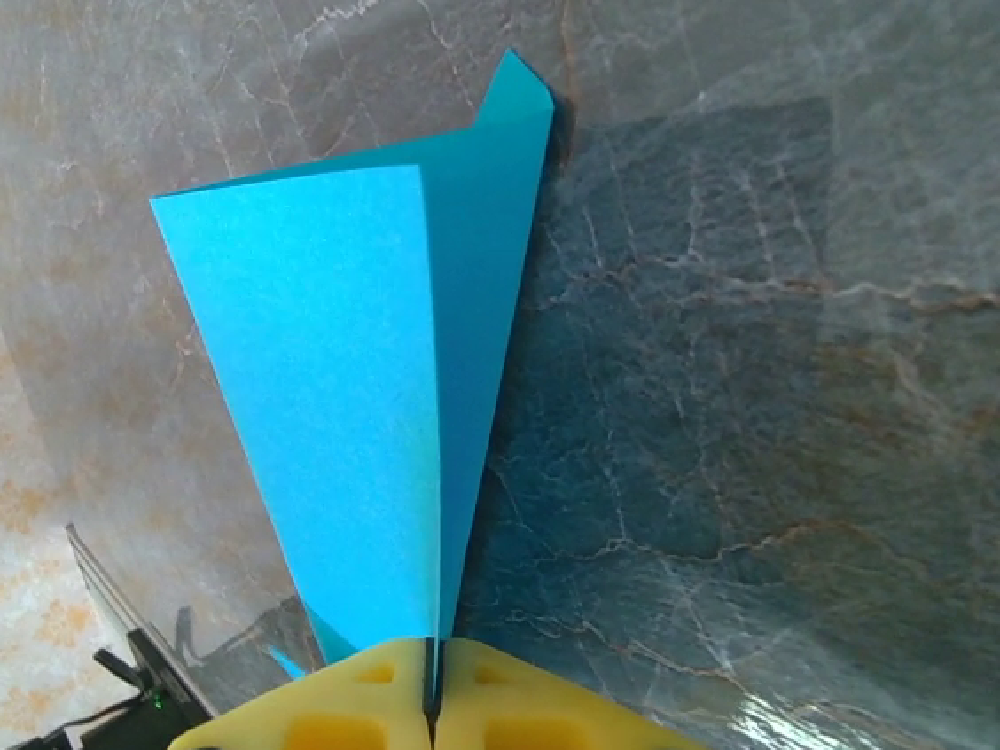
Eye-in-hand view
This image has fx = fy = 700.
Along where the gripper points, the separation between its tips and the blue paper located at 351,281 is 3.3 centimetres.
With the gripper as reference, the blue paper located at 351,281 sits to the left.
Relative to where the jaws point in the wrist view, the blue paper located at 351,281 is 4.5 centimetres up.
